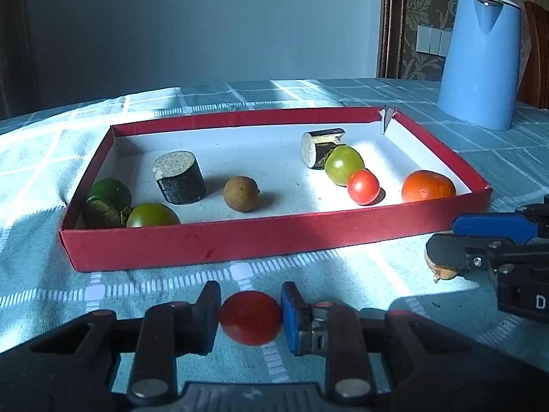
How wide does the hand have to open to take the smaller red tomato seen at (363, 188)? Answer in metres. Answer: Just about 0.026 metres.
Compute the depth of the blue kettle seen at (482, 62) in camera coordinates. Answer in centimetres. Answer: The depth is 43.7 centimetres.
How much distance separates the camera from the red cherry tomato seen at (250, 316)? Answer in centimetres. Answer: The red cherry tomato seen at (250, 316) sits about 13.7 centimetres away.
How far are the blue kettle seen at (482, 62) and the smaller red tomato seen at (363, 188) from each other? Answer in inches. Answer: 15.8 inches
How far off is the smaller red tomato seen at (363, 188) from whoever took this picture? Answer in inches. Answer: 10.2 inches.
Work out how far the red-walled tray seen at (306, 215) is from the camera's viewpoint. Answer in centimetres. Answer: Maybe 20.0 centimetres.
